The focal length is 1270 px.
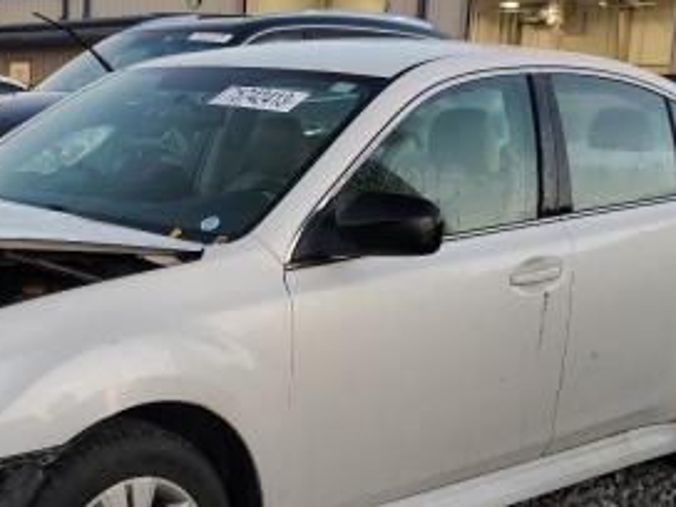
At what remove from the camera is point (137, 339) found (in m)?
3.08

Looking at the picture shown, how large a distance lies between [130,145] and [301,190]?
0.79m

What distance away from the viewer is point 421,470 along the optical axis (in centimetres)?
385

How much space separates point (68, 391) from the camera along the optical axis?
2.90 m

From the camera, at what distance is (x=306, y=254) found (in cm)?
352

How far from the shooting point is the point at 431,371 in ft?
12.5

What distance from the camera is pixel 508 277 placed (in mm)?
4054

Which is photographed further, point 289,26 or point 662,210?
point 289,26

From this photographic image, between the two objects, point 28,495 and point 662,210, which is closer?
point 28,495

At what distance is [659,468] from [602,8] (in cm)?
2581

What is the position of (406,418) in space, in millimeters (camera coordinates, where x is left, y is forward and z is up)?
(-200, 3757, -484)

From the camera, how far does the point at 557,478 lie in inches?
173

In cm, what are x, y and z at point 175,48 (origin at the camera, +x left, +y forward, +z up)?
(114, 900, 142)

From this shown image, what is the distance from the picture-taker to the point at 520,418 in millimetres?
4167

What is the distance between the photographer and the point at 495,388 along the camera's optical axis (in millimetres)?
4044

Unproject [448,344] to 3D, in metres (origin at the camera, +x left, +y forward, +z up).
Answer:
(-0.33, 3.85, -0.27)

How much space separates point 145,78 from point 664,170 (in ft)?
6.38

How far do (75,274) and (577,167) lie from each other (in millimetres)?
2014

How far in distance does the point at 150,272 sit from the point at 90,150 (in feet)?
3.53

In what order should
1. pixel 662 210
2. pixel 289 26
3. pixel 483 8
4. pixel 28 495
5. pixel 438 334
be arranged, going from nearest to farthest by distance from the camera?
pixel 28 495 < pixel 438 334 < pixel 662 210 < pixel 289 26 < pixel 483 8

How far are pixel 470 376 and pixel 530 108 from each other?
98 cm

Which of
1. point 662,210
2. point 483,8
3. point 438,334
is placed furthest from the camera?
point 483,8

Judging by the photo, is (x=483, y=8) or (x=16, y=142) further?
(x=483, y=8)
